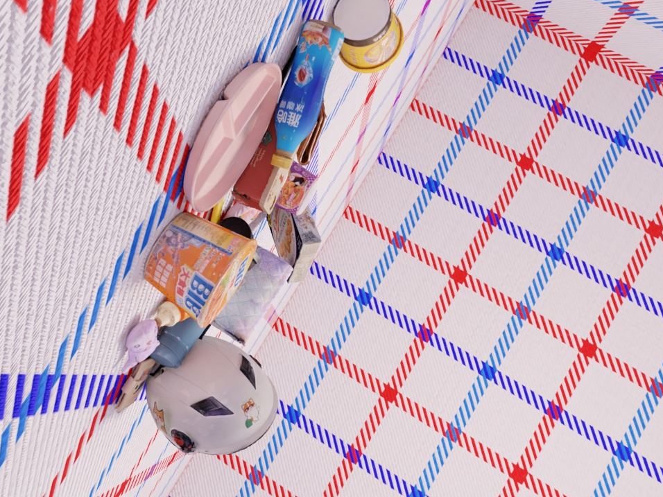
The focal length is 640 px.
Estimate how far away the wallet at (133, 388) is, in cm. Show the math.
Edge pixels: (149, 358), (117, 412)
Physical span ≈ 11.6 cm
Span in pixels = √((149 − 117)² + (412 − 358)²) = 63 px
Distance from the camera = focal length × physical span / span in pixels = 640 × 11.6 / 63 = 117.8 cm
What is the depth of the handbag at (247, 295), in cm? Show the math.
Edge pixels: (277, 255), (229, 334)
Physical span ≈ 19.2 cm
Span in pixels = √((277 − 229)² + (334 − 255)²) = 92 px
Distance from the camera = focal length × physical span / span in pixels = 640 × 19.2 / 92 = 133.6 cm
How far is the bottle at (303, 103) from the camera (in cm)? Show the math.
Edge pixels: (326, 22), (282, 168)
Physical span ≈ 23.0 cm
Span in pixels = √((326 − 282)² + (168 − 22)²) = 152 px
Distance from the camera = focal length × physical span / span in pixels = 640 × 23.0 / 152 = 96.8 cm
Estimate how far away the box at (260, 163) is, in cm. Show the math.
Edge pixels: (273, 117), (232, 194)
Physical span ≈ 14.4 cm
Span in pixels = √((273 − 232)² + (194 − 117)²) = 87 px
Distance from the camera = focal length × physical span / span in pixels = 640 × 14.4 / 87 = 105.9 cm
